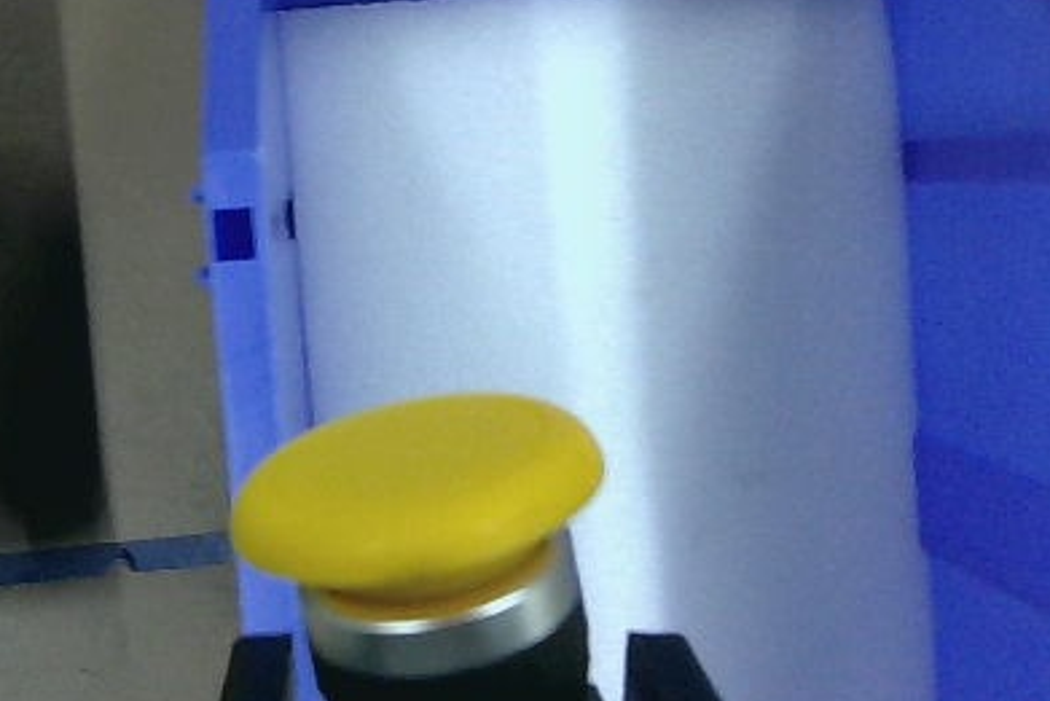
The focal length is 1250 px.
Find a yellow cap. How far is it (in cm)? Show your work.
Position in the image: (420, 500)
Endpoints: (233, 535), (600, 466)
Size in pixels = sqrt((600 - 233)**2 + (535 - 466)**2) = 373 px
Physical size ~ 4.0 cm
Distance = focal length * physical size / size in pixels = 1250 * 4.0 / 373 = 13.4 cm
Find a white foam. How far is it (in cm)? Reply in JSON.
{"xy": [616, 205], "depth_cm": 35.5}
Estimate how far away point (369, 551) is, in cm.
12.6
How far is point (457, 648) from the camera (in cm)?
12.7
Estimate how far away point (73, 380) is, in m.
0.385
